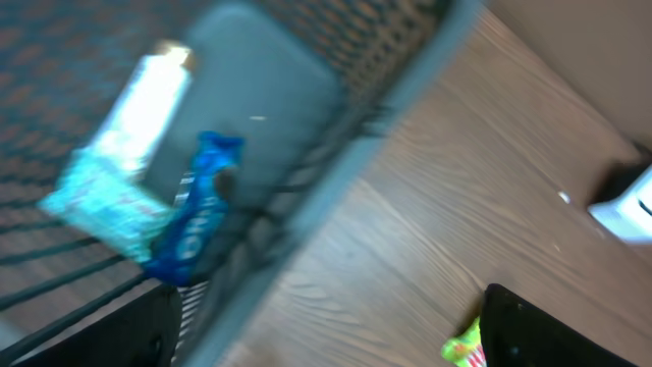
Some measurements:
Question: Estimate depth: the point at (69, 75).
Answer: approximately 0.333 m

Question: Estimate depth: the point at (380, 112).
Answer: approximately 0.212 m

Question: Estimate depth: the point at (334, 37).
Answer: approximately 0.409 m

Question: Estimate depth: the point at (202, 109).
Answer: approximately 0.442 m

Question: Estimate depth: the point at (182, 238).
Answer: approximately 0.389 m

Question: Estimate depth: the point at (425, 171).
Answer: approximately 0.514 m

